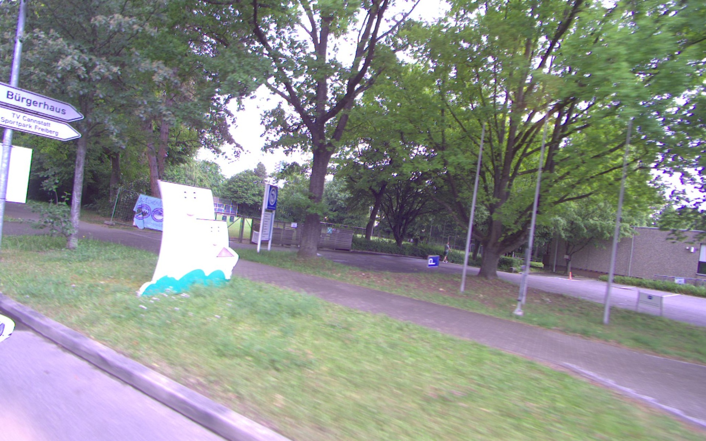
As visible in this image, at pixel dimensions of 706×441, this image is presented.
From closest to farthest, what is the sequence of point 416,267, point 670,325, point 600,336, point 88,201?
point 600,336 < point 670,325 < point 416,267 < point 88,201

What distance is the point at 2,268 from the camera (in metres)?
6.27

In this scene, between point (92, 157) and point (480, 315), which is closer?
point (480, 315)

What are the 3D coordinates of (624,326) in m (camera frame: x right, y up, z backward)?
(7.98, -2.73, -10.73)

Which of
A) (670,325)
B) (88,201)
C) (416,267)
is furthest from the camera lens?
(88,201)

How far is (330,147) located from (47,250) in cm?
970

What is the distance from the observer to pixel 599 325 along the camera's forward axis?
10068 millimetres

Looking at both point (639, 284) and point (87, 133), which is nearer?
point (87, 133)

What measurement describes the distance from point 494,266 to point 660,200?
25.6 ft

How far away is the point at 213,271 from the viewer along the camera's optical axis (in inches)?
268

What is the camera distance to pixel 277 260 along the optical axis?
14275 millimetres

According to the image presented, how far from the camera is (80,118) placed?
296 inches

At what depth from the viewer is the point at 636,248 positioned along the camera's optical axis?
28930mm

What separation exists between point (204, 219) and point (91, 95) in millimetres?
4696

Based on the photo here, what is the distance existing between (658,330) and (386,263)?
12.2 metres

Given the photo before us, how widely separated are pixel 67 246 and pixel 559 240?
32.7 meters

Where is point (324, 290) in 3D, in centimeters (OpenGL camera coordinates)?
(-77, -151, -939)

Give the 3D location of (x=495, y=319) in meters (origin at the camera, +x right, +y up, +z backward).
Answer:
(3.44, -2.11, -8.85)

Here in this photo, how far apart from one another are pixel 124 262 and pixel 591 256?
34552 mm

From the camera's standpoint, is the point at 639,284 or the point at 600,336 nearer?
the point at 600,336

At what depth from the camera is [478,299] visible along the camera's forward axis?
1173 centimetres

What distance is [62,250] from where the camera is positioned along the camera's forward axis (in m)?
8.54

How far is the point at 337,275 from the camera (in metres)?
12.9
